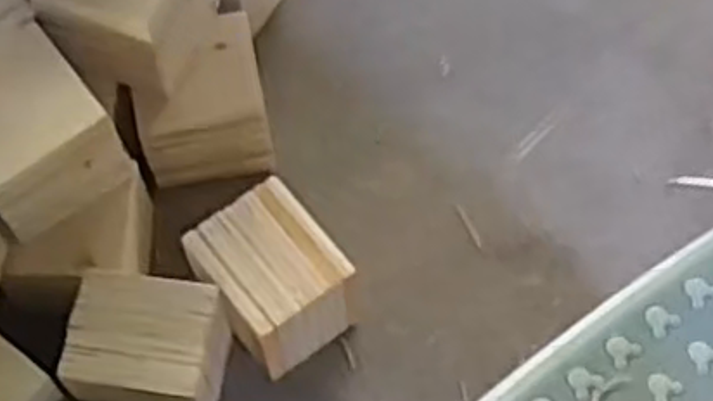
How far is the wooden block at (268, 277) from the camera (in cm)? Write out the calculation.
Edge pixels: (228, 204), (326, 345)
Real size: about 12.4 cm
Apparent size = sqrt((326 - 228)^2 + (345 - 204)^2) = 172 px
Focal length: about 1130 px
Distance from the camera = focal length * real size / apparent size = 1130 * 12.4 / 172 = 81.5 cm
